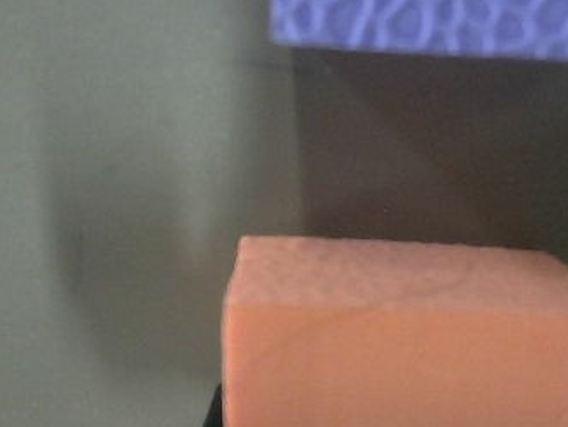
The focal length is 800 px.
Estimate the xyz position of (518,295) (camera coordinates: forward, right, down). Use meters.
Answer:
(0.108, 0.032, 0.011)

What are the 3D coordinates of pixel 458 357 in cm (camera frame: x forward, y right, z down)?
(9.9, 2.2, 1.8)

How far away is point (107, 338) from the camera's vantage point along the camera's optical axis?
0.155 meters

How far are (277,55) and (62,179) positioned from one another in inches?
1.79

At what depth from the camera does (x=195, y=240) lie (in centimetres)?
15.1

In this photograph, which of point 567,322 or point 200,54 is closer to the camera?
point 567,322

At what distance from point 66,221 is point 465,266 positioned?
0.241ft

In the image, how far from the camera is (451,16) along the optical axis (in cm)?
8.0

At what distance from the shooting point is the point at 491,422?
101 mm

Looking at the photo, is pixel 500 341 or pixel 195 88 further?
pixel 195 88

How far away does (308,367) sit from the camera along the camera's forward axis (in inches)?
3.91

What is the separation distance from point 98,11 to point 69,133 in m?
0.022

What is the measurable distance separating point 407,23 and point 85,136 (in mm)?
83

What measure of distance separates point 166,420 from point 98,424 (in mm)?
13

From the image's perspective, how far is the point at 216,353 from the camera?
0.156 meters

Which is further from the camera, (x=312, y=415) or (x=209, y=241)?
(x=209, y=241)

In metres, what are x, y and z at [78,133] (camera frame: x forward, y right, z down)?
(0.147, -0.037, -0.014)

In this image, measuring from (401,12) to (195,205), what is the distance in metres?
0.077

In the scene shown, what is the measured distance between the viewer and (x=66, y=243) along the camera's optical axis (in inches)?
5.97

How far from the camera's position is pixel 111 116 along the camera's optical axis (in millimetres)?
146

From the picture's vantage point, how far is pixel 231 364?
100 mm
